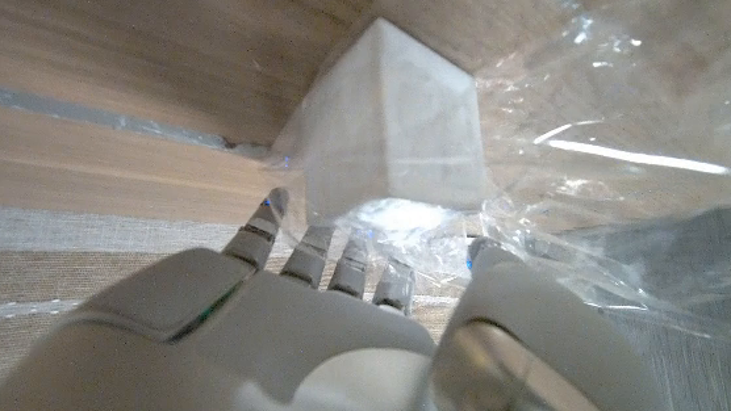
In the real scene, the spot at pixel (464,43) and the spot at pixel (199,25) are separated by 3.3in, point to point.
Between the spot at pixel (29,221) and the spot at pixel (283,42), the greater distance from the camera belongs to the spot at pixel (29,221).
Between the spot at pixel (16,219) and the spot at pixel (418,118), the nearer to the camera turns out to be the spot at pixel (418,118).
